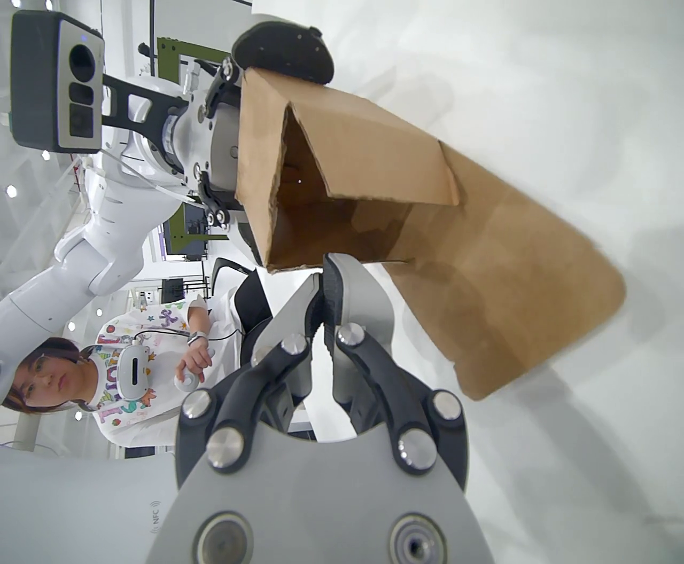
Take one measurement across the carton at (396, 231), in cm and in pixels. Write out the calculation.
Physical size ≈ 18.1 cm
Edge pixels: (240, 133), (571, 342)
Apparent size = √((571 - 240)² + (342 - 133)²) = 391 px
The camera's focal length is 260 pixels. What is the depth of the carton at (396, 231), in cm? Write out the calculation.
Distance from the camera = focal length × physical size / apparent size = 260 × 18.1 / 391 = 12.0 cm
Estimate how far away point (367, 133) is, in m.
0.107
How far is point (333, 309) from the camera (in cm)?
10.4
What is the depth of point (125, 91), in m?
0.168
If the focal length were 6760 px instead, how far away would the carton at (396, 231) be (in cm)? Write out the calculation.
Distance from the camera = focal length × physical size / apparent size = 6760 × 18.1 / 391 = 312.9 cm
